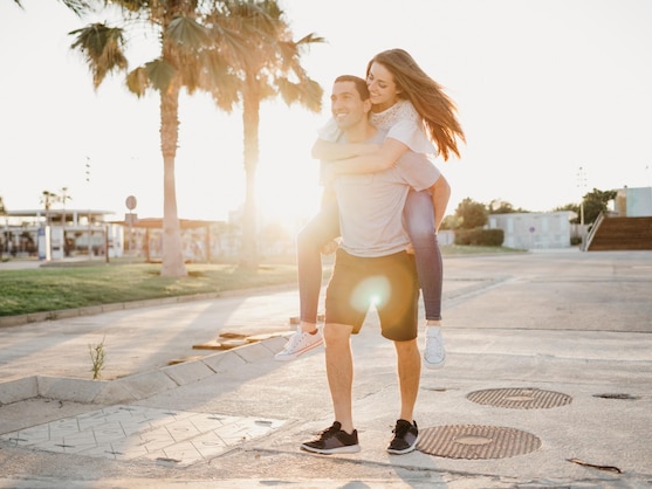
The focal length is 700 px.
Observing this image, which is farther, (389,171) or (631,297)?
(631,297)

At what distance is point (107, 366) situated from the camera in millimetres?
6726

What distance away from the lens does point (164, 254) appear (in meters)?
21.0

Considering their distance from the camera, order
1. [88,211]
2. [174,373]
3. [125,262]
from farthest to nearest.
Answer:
1. [88,211]
2. [125,262]
3. [174,373]

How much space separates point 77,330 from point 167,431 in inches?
284

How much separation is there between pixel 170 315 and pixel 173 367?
737 cm

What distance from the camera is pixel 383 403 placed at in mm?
4530

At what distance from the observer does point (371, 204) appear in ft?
11.3

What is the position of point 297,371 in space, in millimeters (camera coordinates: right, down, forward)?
(-243, 1102, 6067)

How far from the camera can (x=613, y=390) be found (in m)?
4.73

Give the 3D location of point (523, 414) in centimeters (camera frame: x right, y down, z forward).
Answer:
(117, 100, 410)

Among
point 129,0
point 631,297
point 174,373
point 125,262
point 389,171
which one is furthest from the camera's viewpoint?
point 125,262

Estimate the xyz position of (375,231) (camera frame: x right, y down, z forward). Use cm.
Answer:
(24, -7, 344)

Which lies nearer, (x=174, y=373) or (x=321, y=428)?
(x=321, y=428)

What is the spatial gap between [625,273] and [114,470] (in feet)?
63.1

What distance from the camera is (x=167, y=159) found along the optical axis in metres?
20.8

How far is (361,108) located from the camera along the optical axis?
3.51 m

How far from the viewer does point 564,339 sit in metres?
7.64

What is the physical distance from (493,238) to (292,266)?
3718cm

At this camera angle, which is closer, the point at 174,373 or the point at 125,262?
the point at 174,373

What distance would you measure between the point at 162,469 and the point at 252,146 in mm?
22669

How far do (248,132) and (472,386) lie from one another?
2152 centimetres

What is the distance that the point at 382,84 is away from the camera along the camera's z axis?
3.48 metres
